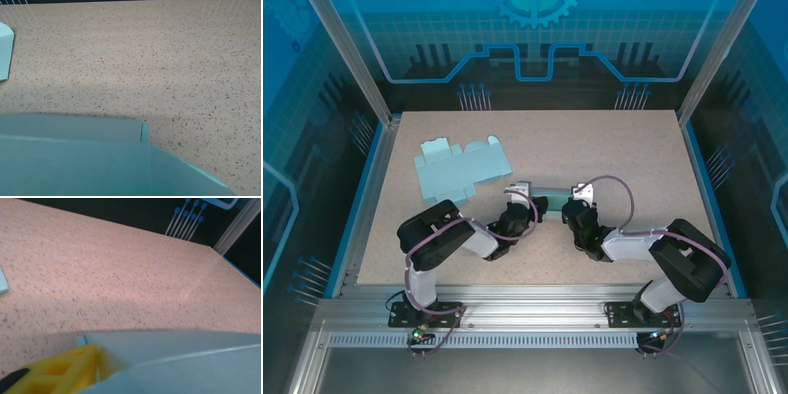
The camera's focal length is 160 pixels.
depth at the point at (34, 106) - 0.219 m
distance camera to the blank at pixel (5, 49) - 0.305 m
less depth (the point at (239, 144) vs the point at (111, 86)) - the point at (239, 144)
the point at (60, 106) depth - 0.219 m
the point at (112, 33) z-depth - 0.332 m
